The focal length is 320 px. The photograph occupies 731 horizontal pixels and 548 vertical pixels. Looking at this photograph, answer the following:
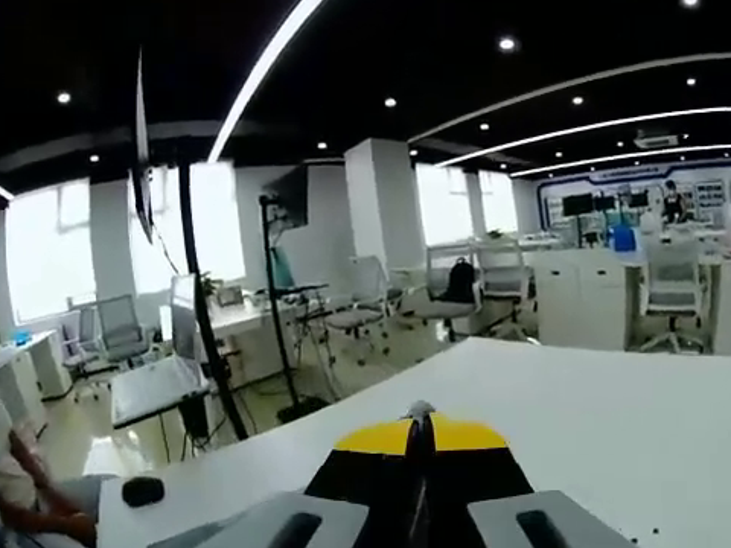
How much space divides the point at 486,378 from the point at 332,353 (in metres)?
2.81

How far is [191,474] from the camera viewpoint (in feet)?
1.56

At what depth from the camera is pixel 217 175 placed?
14.253 ft

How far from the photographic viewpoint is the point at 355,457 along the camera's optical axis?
76mm

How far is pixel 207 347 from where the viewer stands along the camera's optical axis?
785 millimetres

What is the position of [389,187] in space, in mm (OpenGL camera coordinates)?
(319, 1219, -4460)

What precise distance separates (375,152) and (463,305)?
2.77 meters

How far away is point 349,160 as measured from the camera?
477.0 centimetres

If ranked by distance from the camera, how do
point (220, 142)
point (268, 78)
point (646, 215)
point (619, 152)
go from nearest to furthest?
point (646, 215)
point (268, 78)
point (220, 142)
point (619, 152)

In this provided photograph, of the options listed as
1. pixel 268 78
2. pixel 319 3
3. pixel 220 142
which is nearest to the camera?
pixel 319 3

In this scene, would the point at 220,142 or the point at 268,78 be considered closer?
the point at 268,78

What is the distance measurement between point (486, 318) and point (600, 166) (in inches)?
166.57

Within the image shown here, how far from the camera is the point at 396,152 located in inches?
180.42

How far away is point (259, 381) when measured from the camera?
2927 millimetres

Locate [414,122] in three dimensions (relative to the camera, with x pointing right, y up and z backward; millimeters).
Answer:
(651, 2154, -4190)

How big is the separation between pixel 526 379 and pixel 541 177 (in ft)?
18.67

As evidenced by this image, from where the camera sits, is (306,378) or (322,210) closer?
(306,378)

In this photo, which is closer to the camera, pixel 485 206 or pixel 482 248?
pixel 482 248

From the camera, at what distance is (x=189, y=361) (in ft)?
2.19

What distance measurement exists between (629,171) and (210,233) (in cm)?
726.8

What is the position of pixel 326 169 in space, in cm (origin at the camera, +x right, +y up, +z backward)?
(-68.3, 174.4, -522.5)

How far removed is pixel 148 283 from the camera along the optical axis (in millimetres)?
3766

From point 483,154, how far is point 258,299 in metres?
4.42
